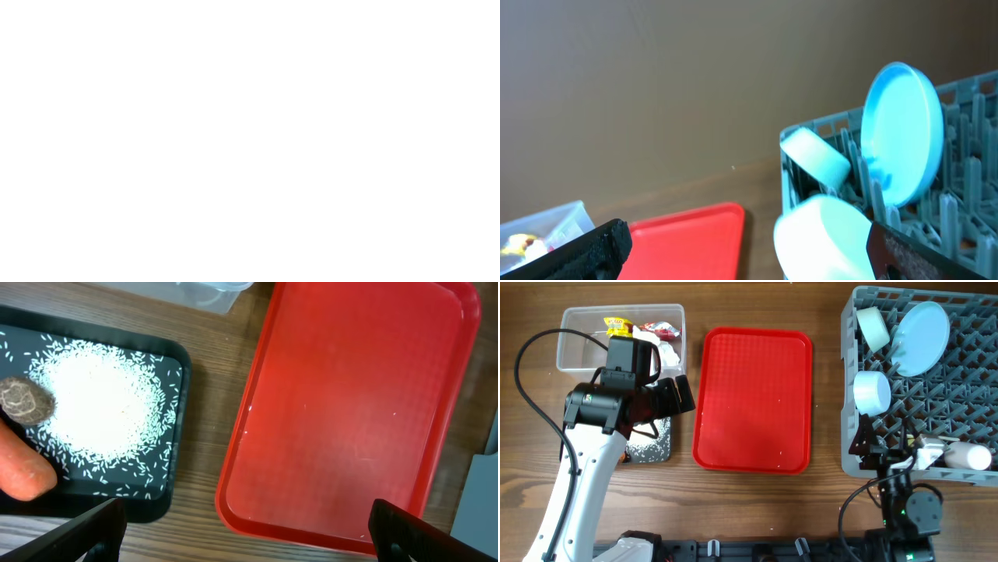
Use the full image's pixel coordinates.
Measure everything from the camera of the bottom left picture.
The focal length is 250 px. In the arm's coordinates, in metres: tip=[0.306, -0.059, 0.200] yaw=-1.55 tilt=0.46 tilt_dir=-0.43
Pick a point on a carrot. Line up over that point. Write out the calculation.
Carrot: pixel (23, 465)
Spot straight below the gripper: (211, 442)
Offset right in the image ≈ -0.175 m
Offset up in the image ≈ -0.013 m
Image right, in the arm's axes = (cos(yaw), sin(yaw)) = (cos(-1.55), sin(-1.55)) = (0.021, -1.000)
Image up, in the arm's axes = (-sin(yaw), cos(yaw)) = (1.000, 0.021)
Move = offset right · image right + offset up · image up = -0.175 · (0.021, -1.000) + (-0.013) · (1.000, 0.021) = (-0.017, 0.175) m
New position = tip + move = (0.306, -0.059) + (-0.017, 0.175) = (0.289, 0.116) m
Distance to move = √((-0.017)² + 0.175²) = 0.176 m
Lined up before the move (within 0.02 m)? 0.176 ≥ 0.02, so no
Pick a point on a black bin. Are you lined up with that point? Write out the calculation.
Black bin: pixel (167, 492)
Spot straight below the gripper: (211, 442)
Offset right in the image ≈ -0.049 m
Offset up in the image ≈ -0.054 m
Image right, in the arm's axes = (cos(yaw), sin(yaw)) = (cos(-1.55), sin(-1.55)) = (0.021, -1.000)
Image up, in the arm's axes = (-sin(yaw), cos(yaw)) = (1.000, 0.021)
Move = offset right · image right + offset up · image up = -0.049 · (0.021, -1.000) + (-0.054) · (1.000, 0.021) = (-0.055, 0.048) m
New position = tip + move = (0.306, -0.059) + (-0.055, 0.048) = (0.251, -0.011) m
Distance to move = √((-0.055)² + 0.048²) = 0.073 m
Lined up (within 0.02 m)? 0.073 ≥ 0.02, so no
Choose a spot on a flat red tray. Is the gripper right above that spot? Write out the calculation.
Flat red tray: pixel (350, 399)
Spot straight below the gripper: (211, 442)
Offset right in the image ≈ 0.185 m
Offset up in the image ≈ 0.055 m
Image right, in the arm's axes = (cos(yaw), sin(yaw)) = (cos(-1.55), sin(-1.55)) = (0.021, -1.000)
Image up, in the arm's axes = (-sin(yaw), cos(yaw)) = (1.000, 0.021)
Move = offset right · image right + offset up · image up = 0.185 · (0.021, -1.000) + 0.055 · (1.000, 0.021) = (0.059, -0.184) m
New position = tip + move = (0.306, -0.059) + (0.059, -0.184) = (0.365, -0.243) m
Distance to move = √(0.059² + (-0.184)²) = 0.193 m
Lined up (within 0.02 m)? 0.193 ≥ 0.02, so no
